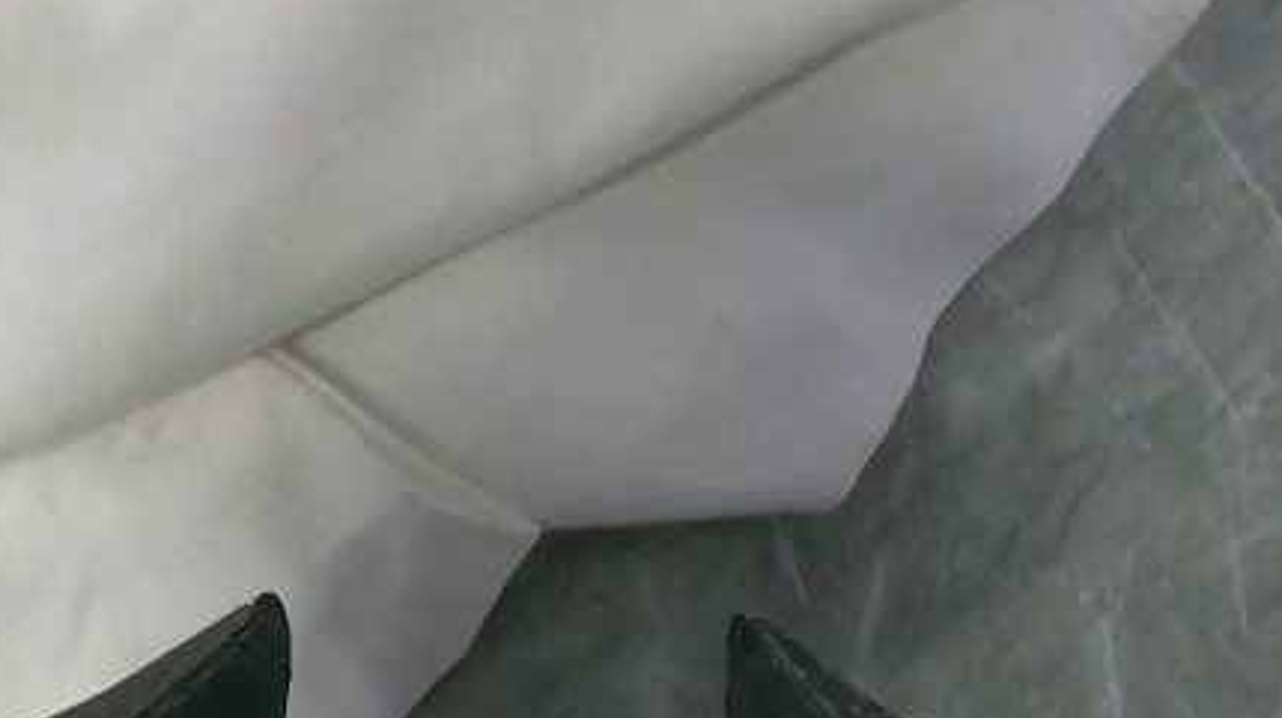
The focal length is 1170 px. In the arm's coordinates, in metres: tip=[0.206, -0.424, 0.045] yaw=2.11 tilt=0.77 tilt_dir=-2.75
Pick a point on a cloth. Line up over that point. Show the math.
Cloth: pixel (168, 195)
Going straight down, the gripper lands at: (485, 589)
Error right in the picture ≈ -0.039 m
Error up in the picture ≈ 0.054 m
Picture right, in the arm's axes = (cos(yaw), sin(yaw)) = (cos(2.11), sin(2.11)) = (-0.513, 0.858)
Picture up, in the arm's axes = (-sin(yaw), cos(yaw)) = (-0.858, -0.513)
Move = error right × picture right + error up × picture up = -0.039 × (-0.513, 0.858) + 0.054 × (-0.858, -0.513) = (-0.026, -0.061) m
Target = tip + move = (0.206, -0.424) + (-0.026, -0.061) = (0.180, -0.485) m
Length of the move = √((-0.026)² + (-0.061)²) = 0.066 m
Lined up to begin with (within 0.02 m)? 0.066 ≥ 0.02, so no
